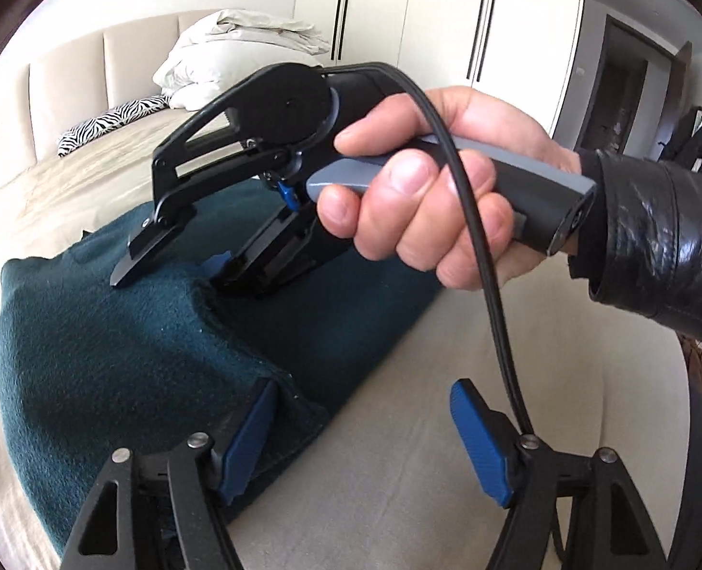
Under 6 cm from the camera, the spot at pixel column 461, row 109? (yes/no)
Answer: no
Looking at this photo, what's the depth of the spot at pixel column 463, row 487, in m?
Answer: Maybe 0.117 m.
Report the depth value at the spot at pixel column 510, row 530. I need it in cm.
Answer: I'd estimate 3.6 cm.
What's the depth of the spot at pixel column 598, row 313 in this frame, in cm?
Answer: Maybe 22.9 cm.
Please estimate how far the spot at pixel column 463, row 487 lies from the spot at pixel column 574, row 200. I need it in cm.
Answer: Estimated: 14.4 cm.
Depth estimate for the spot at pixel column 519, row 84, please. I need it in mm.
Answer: Around 1085 mm.
